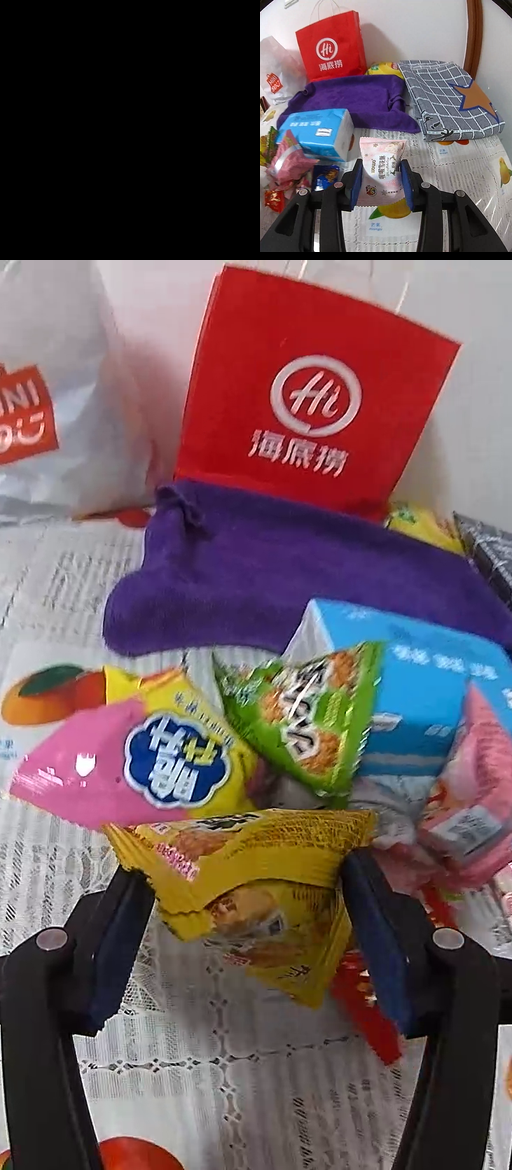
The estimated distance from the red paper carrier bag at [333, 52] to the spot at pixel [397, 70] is 23 centimeters.
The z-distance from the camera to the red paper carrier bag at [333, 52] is 31 centimeters.
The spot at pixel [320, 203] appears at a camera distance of 6 centimeters.
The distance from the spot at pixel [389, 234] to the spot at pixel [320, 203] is 11 centimeters.
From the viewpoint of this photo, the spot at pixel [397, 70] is 39 centimeters away.
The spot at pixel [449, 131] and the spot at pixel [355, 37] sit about 35 centimeters from each other.
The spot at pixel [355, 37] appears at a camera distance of 28 centimeters.
